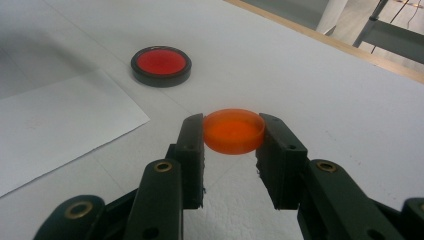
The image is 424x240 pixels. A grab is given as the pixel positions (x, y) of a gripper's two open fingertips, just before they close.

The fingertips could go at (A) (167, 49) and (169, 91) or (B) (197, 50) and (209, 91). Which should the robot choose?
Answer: A

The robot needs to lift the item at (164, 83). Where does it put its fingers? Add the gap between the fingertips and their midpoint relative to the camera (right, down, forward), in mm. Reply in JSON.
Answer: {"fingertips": [[121, 68], [199, 68]], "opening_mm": 90, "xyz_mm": [-59, -60, 257]}

